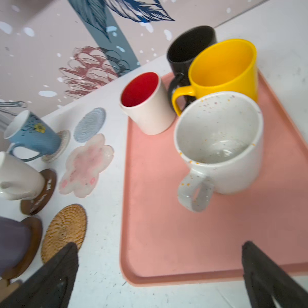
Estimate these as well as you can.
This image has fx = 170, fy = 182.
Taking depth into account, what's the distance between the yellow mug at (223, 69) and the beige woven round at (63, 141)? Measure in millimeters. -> 452 mm
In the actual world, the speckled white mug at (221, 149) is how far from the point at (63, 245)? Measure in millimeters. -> 319 mm
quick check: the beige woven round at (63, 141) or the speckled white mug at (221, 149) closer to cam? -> the speckled white mug
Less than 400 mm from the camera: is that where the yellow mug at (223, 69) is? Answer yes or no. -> yes
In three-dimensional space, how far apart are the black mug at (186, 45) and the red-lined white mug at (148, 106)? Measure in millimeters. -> 125 mm
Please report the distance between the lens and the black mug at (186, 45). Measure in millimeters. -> 298 mm
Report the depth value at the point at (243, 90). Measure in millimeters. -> 202 mm
